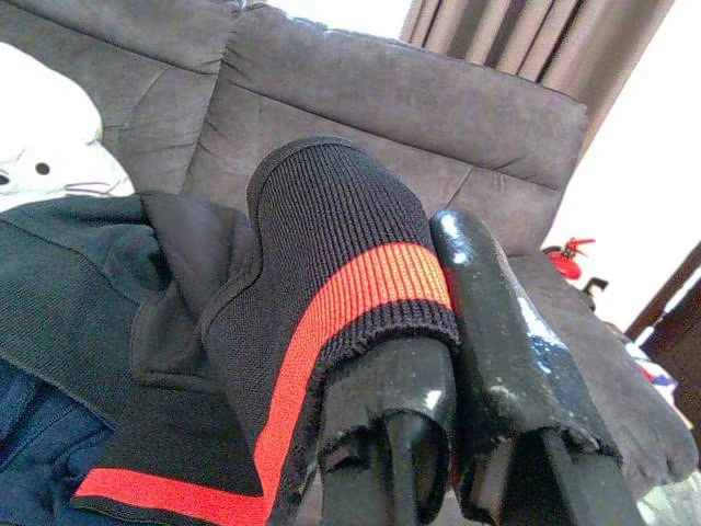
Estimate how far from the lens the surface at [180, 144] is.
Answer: 941 millimetres
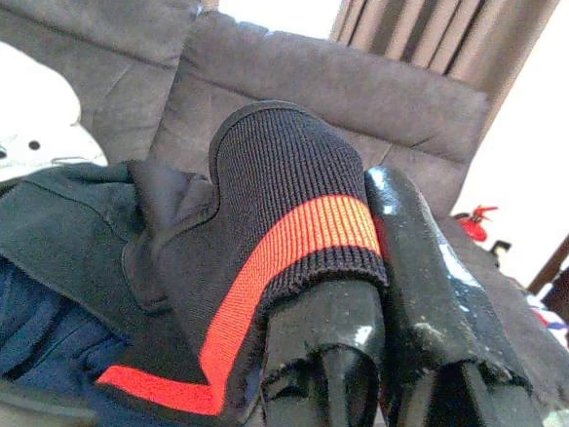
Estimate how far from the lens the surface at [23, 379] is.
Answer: 203 millimetres
